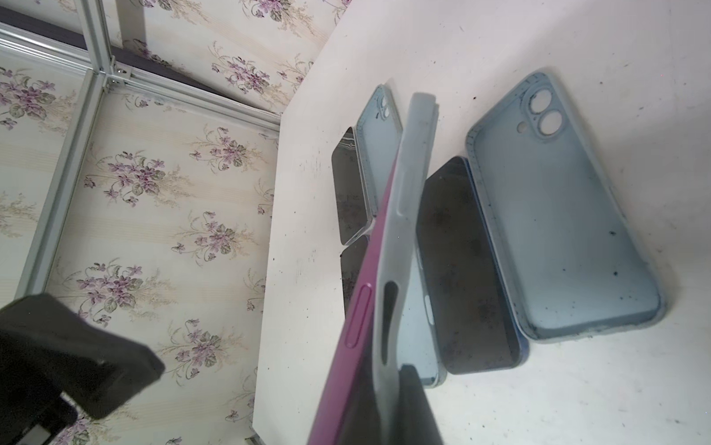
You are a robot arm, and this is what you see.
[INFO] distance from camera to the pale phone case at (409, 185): 0.11 meters
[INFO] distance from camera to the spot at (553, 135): 0.17 meters
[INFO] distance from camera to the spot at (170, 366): 0.68 meters
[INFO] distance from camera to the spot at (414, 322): 0.27 meters
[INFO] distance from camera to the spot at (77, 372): 0.16 meters
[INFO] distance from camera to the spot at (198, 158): 0.79 meters
